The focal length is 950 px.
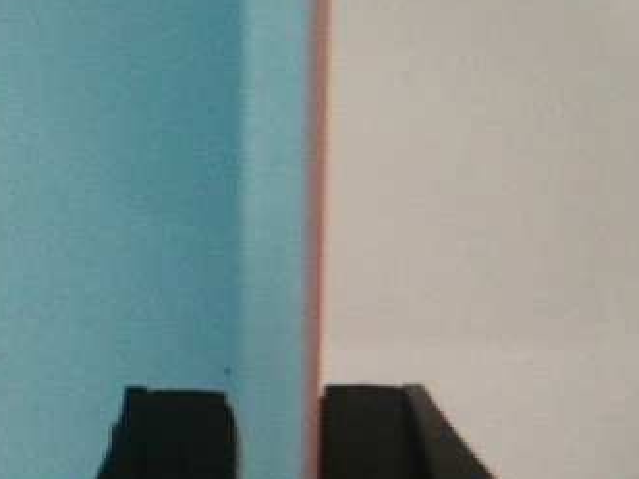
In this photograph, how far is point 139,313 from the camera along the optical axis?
0.20 meters

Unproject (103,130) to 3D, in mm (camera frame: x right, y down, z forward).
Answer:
(-43, -22, 187)

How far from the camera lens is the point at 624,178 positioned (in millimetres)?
312

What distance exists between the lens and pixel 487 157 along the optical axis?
12.39 inches

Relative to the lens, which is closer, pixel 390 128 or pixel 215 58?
pixel 215 58

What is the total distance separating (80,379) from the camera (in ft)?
0.62

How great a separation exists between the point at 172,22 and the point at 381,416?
0.11 metres

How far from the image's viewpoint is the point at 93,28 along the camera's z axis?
0.18 meters

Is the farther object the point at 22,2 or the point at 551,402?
the point at 551,402

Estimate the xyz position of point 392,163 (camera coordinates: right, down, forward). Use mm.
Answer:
(25, -26, 320)

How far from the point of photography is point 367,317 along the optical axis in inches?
12.96

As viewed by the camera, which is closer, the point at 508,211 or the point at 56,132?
the point at 56,132

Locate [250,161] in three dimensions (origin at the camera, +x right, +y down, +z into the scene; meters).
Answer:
(-0.008, -0.009, 0.103)

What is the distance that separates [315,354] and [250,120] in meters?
0.03

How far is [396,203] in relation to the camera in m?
0.32

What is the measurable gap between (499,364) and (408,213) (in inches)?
2.31

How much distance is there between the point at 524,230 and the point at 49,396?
179 millimetres

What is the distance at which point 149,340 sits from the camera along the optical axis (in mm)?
197

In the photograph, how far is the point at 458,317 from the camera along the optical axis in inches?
12.74

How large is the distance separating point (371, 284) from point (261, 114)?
226mm

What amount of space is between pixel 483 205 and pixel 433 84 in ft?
0.14
